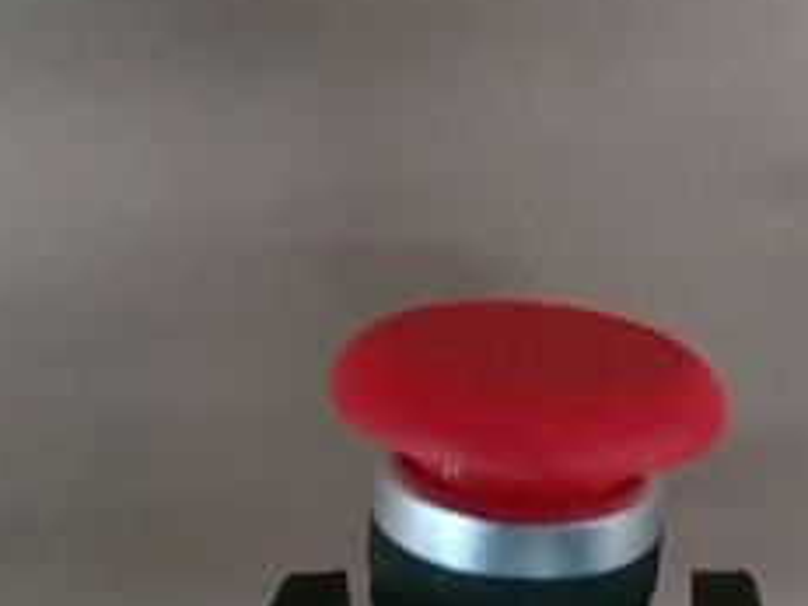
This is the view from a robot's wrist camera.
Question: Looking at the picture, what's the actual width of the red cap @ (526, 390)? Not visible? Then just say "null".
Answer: 38 millimeters

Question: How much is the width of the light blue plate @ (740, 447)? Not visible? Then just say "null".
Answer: null

